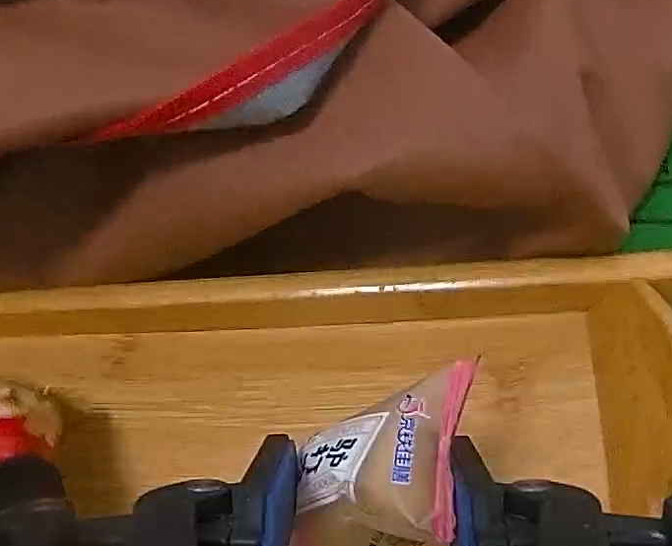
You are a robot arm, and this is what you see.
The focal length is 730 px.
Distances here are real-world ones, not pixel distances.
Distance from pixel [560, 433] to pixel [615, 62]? 144 millimeters
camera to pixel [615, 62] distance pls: 261 millimeters
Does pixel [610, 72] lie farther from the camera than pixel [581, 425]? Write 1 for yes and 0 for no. 1
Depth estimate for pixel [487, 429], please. 218 millimeters
